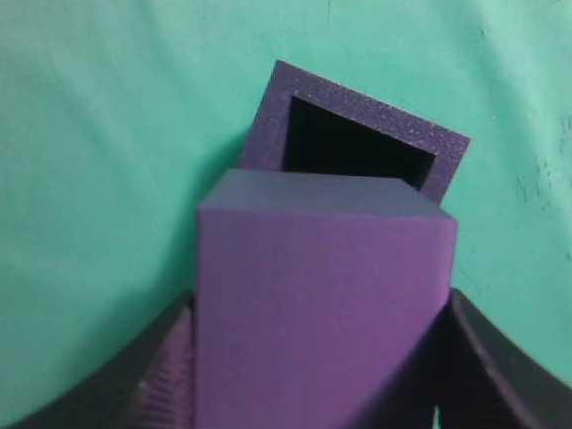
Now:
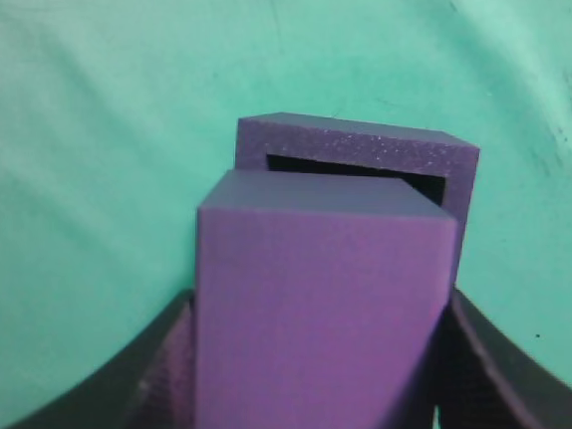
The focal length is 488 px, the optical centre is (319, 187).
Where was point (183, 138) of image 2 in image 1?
[219, 84]
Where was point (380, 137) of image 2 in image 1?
[390, 107]
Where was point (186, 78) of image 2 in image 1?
[237, 32]
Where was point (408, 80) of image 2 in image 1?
[427, 86]
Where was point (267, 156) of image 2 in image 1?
[292, 99]
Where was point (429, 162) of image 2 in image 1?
[426, 138]
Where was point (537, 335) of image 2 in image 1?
hidden
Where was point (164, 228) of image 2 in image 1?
[178, 158]
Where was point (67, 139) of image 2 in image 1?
[117, 57]
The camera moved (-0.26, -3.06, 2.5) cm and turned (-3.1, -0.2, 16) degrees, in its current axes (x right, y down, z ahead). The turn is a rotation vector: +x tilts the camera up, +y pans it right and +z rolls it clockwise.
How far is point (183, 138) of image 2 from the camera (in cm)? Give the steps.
In image 1: (219, 84)
Lens distortion: small
Without the rotation = (219, 84) rotated by (3.1, 0.2, -16) degrees = (191, 88)
Disparity in y = 88 - 138 = -50 px
Pixels from centre = 88 - 187 = -99 px
Depth = (focal length * move down - pixels from centre * move ahead) / disparity = (488 * (-3.06) - (-99) * 2.5) / (-50) = (-1493.28 - (-247.5)) / (-50) = -1245.78 / (-50) = 24.9 cm
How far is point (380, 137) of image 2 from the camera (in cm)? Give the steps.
In image 1: (390, 107)
Lens distortion: small
Without the rotation = (390, 107) rotated by (3.1, 0.2, -16) degrees = (364, 63)
Disparity in y = 63 - 137 = -74 px
Pixels from centre = 63 - 187 = -124 px
Depth = (focal length * move down - pixels from centre * move ahead) / disparity = (488 * (-3.06) - (-124) * 2.5) / (-74) = (-1493.28 - (-310)) / (-74) = -1183.28 / (-74) = 16.0 cm
